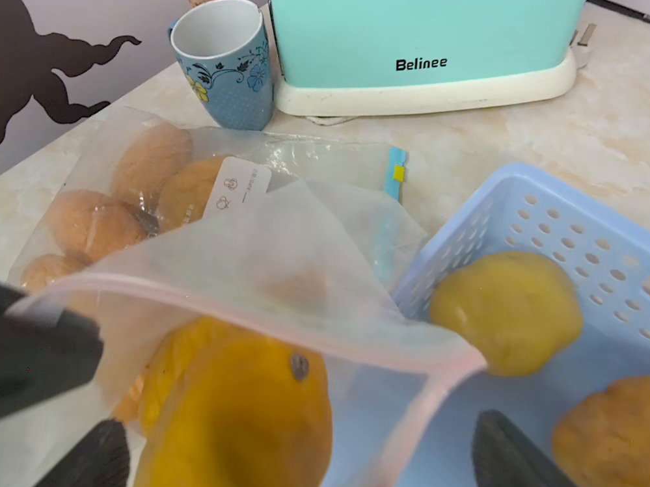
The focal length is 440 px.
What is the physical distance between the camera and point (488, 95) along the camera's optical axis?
15.11 inches

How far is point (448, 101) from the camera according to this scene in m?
0.388

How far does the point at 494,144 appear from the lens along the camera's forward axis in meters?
0.389

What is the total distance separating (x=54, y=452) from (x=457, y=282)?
22.2cm

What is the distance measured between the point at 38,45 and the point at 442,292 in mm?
474

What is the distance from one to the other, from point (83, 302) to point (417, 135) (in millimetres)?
345

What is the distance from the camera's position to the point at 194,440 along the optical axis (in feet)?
0.431

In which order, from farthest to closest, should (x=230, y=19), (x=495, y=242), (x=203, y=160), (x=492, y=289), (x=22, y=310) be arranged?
(x=230, y=19) > (x=203, y=160) > (x=495, y=242) > (x=492, y=289) > (x=22, y=310)

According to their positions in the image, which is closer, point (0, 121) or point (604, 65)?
point (604, 65)

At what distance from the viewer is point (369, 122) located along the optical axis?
41.6 cm

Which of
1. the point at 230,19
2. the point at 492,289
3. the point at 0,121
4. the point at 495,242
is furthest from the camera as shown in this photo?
the point at 0,121

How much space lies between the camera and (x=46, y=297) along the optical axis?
10.4 centimetres

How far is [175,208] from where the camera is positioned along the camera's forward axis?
1.065 feet

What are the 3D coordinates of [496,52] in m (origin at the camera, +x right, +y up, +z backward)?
(0.141, 0.148, -0.355)

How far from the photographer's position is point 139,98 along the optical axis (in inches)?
18.55

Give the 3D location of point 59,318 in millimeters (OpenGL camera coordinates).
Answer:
(-67, -17, -110)

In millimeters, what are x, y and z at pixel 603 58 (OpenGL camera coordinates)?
(270, 170, -425)

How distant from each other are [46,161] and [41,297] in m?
0.414

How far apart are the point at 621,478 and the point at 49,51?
584 millimetres

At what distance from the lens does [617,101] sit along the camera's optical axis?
0.399 m

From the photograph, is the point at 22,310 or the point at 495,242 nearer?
the point at 22,310

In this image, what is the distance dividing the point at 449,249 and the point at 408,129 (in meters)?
0.169
